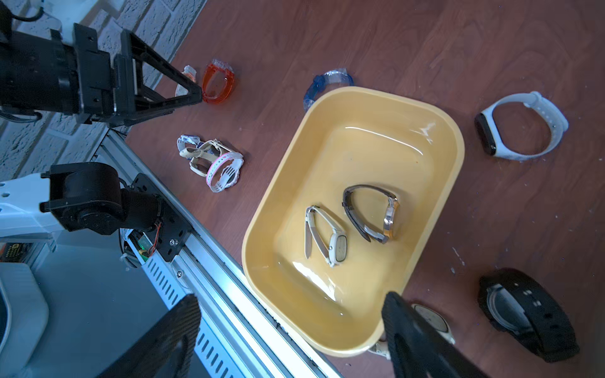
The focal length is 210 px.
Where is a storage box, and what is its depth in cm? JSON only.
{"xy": [451, 170], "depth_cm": 19.0}
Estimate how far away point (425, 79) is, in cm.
28.0
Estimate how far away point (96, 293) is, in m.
0.405
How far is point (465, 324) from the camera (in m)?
0.211
